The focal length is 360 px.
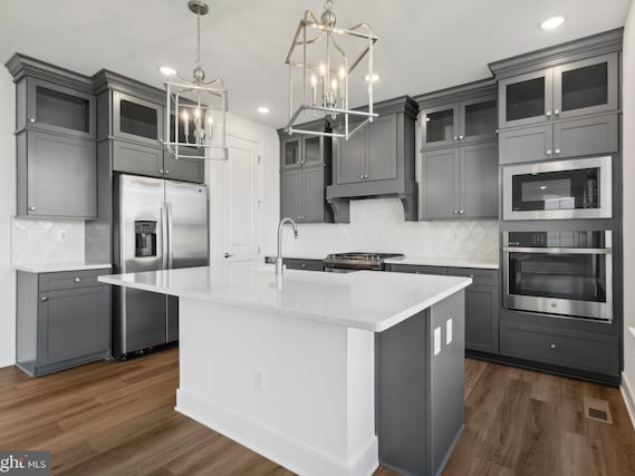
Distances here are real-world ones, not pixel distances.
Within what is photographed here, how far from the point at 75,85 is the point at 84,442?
3035 millimetres

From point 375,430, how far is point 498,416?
96 centimetres

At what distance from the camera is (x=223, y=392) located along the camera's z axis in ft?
7.16

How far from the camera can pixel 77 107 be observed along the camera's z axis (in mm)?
3760

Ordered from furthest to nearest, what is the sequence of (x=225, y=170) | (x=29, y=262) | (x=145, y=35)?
(x=225, y=170), (x=29, y=262), (x=145, y=35)

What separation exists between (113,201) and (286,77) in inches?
78.7

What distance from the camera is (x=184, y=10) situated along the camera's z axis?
2.44 metres

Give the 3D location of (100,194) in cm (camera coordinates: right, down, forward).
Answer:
(-206, -42, 355)

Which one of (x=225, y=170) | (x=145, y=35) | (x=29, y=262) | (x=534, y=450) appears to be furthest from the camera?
(x=225, y=170)

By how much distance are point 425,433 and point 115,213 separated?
320cm

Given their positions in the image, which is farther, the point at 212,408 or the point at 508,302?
the point at 508,302

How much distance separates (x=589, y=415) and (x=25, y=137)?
4765 millimetres

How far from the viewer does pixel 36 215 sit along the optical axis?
128 inches

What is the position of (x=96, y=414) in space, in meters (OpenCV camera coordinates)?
(-1.43, 1.15, 2.43)

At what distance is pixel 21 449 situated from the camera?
2.04 m

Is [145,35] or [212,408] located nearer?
[212,408]

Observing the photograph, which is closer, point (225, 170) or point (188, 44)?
point (188, 44)

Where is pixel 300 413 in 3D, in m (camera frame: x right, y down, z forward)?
(-0.08, 0.87, 1.81)

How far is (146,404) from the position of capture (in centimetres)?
255

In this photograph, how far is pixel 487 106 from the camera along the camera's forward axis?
3663 millimetres

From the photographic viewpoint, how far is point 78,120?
375 centimetres

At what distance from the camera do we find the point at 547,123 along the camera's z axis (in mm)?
2942

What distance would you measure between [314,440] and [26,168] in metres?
3.26
